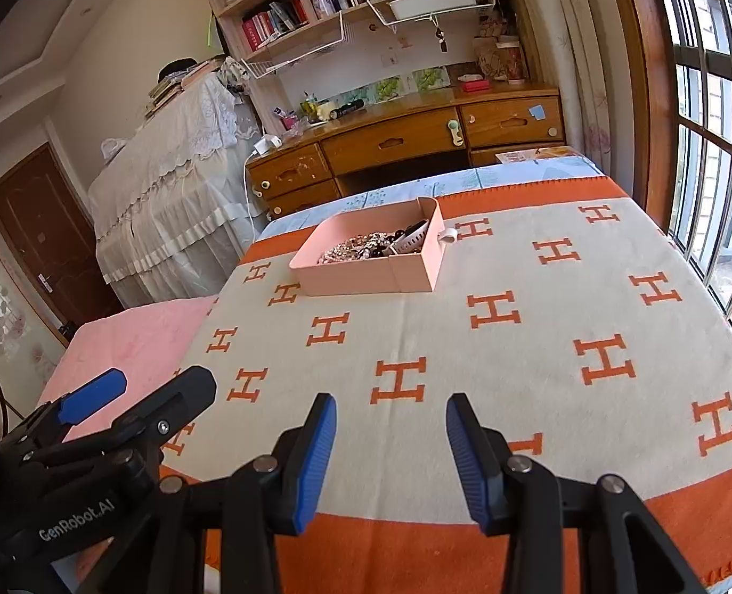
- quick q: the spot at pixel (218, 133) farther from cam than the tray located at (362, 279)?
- yes
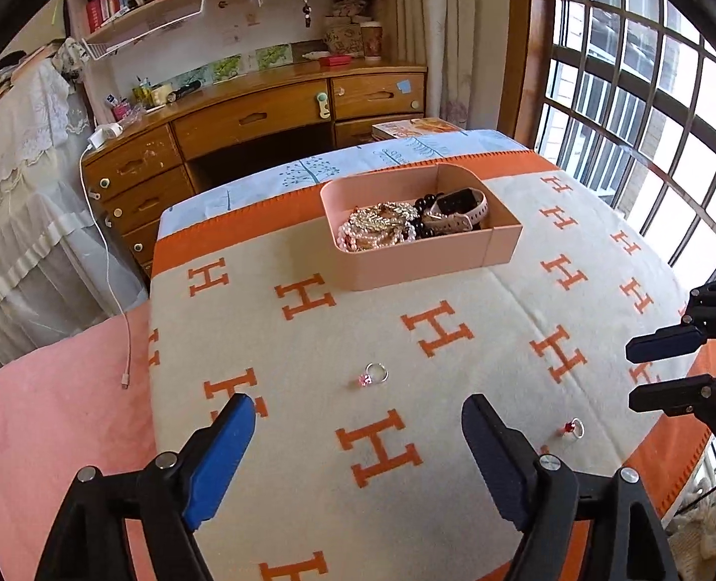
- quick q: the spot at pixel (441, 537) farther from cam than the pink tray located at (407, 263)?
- no
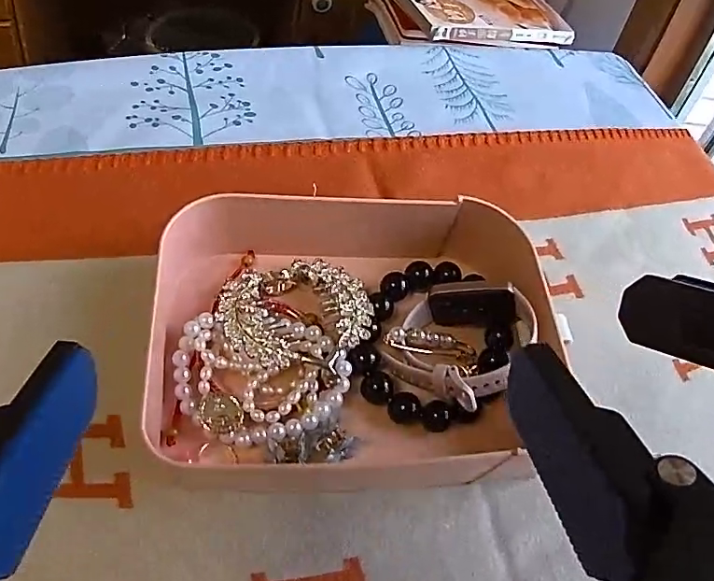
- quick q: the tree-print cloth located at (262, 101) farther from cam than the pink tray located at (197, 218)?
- yes
